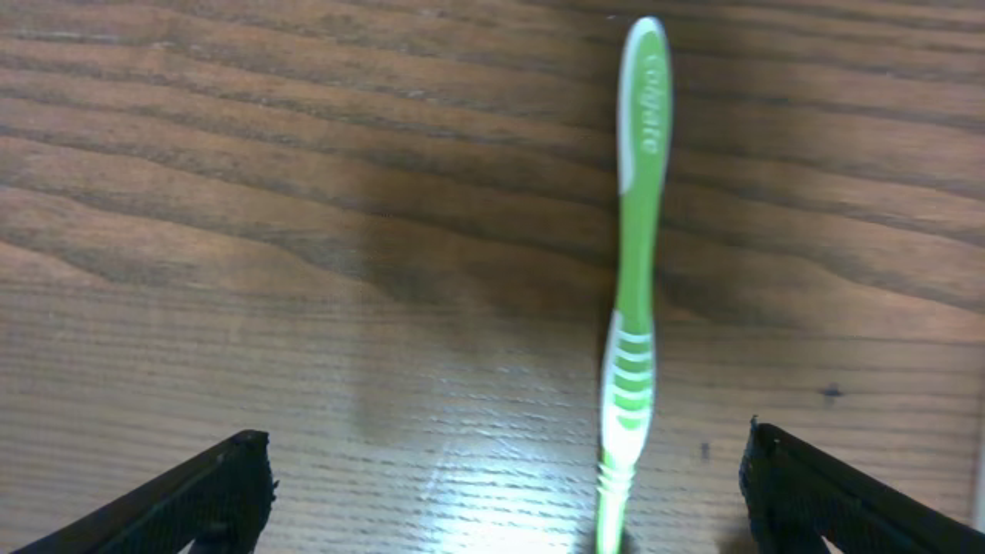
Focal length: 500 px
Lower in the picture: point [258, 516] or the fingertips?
point [258, 516]

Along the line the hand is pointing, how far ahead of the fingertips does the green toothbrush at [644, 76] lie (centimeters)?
7.0cm

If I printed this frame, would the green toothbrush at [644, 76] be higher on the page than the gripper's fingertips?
yes

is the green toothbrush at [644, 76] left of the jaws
no

